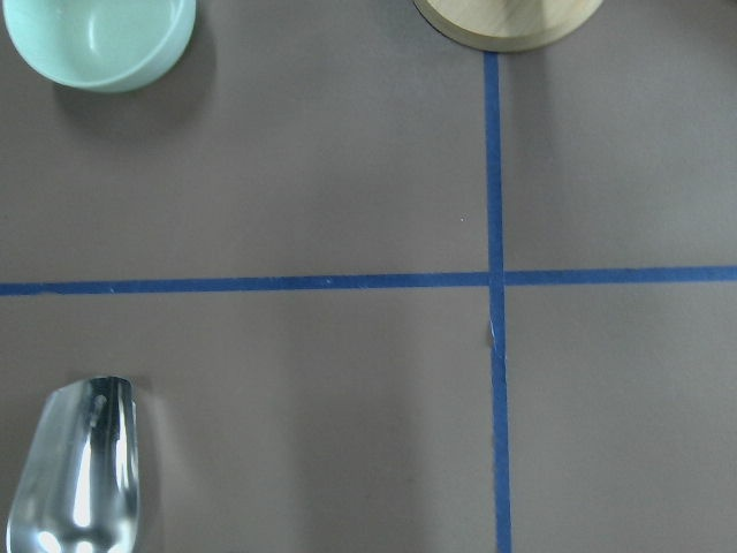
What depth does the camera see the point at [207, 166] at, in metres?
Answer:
0.402 m
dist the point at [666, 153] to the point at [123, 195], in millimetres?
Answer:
393 mm
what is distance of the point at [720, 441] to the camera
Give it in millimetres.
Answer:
347 mm
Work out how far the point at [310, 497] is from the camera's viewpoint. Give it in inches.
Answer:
15.1 in
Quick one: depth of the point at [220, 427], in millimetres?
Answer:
394 mm
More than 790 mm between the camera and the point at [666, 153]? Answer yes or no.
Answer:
No
